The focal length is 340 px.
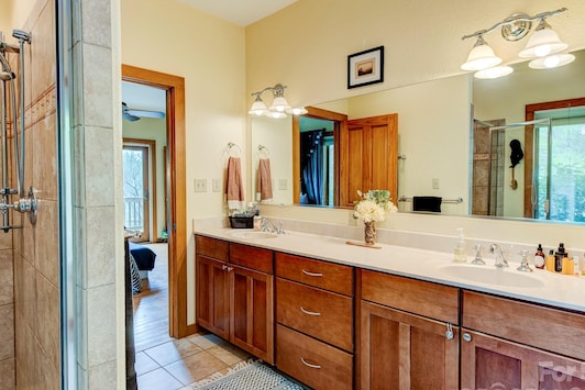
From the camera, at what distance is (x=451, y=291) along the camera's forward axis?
4.61 ft

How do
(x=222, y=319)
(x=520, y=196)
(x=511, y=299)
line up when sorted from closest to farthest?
(x=511, y=299)
(x=520, y=196)
(x=222, y=319)

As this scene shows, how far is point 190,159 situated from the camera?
2.87 m

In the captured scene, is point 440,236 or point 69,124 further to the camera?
point 440,236

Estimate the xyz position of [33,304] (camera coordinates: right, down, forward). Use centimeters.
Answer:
(-117, 50, 156)

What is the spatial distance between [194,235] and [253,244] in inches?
32.2

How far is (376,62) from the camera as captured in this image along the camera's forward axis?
7.46 ft

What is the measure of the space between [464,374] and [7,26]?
2.81m

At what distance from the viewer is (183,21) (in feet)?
9.25

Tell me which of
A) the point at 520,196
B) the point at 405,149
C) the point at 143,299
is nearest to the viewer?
the point at 520,196

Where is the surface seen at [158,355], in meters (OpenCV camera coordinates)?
(-0.99, 1.19, 2.54)

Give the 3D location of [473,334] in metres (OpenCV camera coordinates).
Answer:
(0.73, 0.56, 1.35)

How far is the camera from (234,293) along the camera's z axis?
8.13ft

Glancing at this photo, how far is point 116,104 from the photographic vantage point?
1.07 m

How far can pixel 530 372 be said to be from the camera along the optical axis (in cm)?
121

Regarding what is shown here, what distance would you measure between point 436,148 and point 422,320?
3.46 feet

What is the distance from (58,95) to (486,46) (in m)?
1.90

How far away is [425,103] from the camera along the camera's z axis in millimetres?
2067

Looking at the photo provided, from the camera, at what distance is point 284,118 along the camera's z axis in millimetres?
3007

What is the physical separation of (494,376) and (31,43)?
2.31 metres

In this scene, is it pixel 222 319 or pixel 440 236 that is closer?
pixel 440 236

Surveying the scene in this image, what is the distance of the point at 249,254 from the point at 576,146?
1925 mm

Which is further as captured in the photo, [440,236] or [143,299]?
[143,299]
